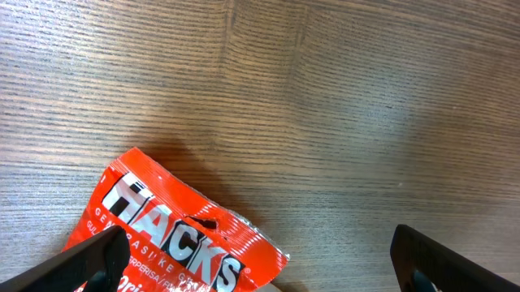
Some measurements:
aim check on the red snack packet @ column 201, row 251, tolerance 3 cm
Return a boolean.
false
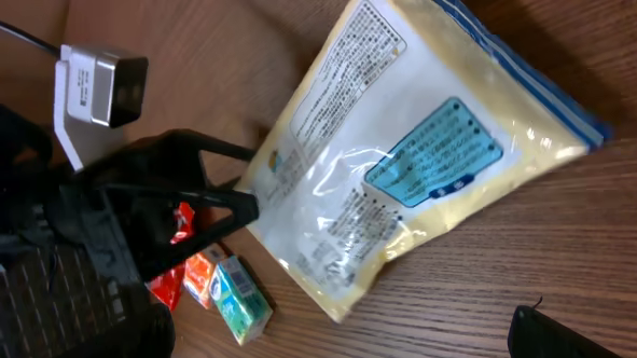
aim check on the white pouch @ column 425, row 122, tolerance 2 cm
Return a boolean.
false
